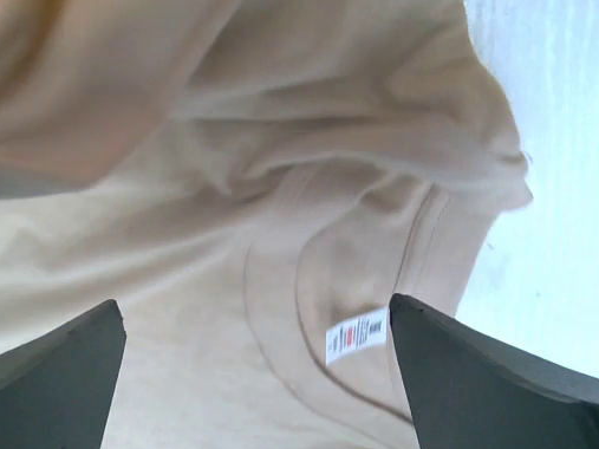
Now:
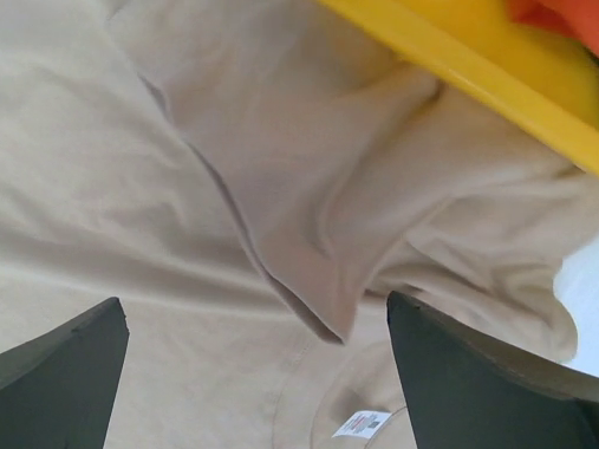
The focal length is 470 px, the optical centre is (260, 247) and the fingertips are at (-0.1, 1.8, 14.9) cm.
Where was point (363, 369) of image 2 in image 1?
[318, 276]
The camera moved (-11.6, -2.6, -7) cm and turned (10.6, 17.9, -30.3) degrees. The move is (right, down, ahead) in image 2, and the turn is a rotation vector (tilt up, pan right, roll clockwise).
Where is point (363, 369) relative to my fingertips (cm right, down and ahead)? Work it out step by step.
In image 1: (318, 276)
Lens distortion: small
Without the rotation = (318, 276) rotated by (-10.6, -17.9, 30.3) degrees = (128, 351)
Parallax in x = 128 - 363 = -235 px
Pixels from centre = 128 - 260 = -132 px
Depth = (focal length × move right - pixels from centre × move ahead) / parallax = (470 × (-11.6) - (-132) × (-7)) / (-235) = (-5452 - 924) / (-235) = -6376 / (-235) = 27.1 cm
Right of the camera = (x - centre x) × depth / focal length = (363 - 260) × 27.1 / 470 = 5.9 cm
Down from the camera = (y - centre y) × depth / focal length = (369 - 247) × 27.1 / 470 = 7.0 cm
From the fingertips = (right, down, depth) - fingertips = (5.9, 7.0, 27.1) - (-0.1, 1.8, 14.9) = (6.0, 5.2, 12.2) cm
Between the fingers? no
